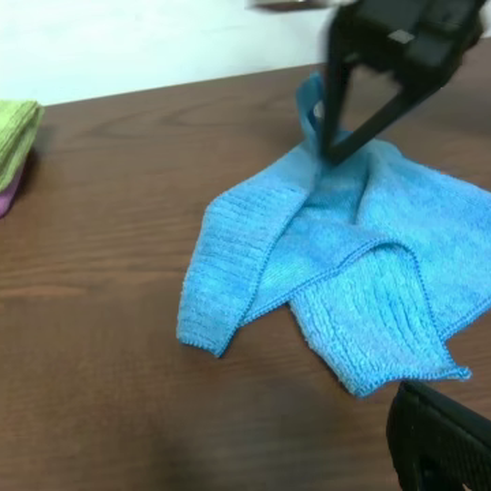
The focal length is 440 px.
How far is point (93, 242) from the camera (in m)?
0.37
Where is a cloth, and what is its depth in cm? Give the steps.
Location: (367, 240)
Edges: (225, 193), (449, 337)
Span in the image = √((449 - 225)² + (337 - 193)²) = 266 px
Physical span ≈ 17.6 cm
Distance = focal length · physical span / span in the image = 440 · 17.6 / 266 = 29.1 cm
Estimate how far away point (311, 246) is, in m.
0.31
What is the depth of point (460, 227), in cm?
32.4
